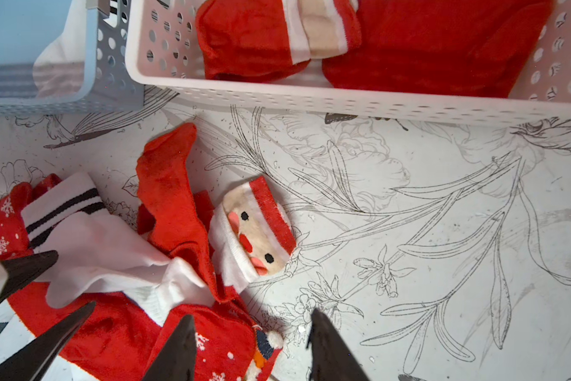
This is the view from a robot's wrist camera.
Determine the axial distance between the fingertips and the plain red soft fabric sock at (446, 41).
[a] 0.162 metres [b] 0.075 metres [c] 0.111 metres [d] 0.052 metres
a
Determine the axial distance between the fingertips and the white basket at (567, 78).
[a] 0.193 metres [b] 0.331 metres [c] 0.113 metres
c
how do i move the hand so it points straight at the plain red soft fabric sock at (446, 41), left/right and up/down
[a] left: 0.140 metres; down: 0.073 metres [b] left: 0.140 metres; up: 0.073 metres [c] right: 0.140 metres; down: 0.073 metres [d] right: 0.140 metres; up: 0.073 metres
d
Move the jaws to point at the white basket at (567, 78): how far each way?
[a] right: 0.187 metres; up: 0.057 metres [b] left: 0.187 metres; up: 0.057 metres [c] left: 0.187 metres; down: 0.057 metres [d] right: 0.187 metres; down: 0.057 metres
a
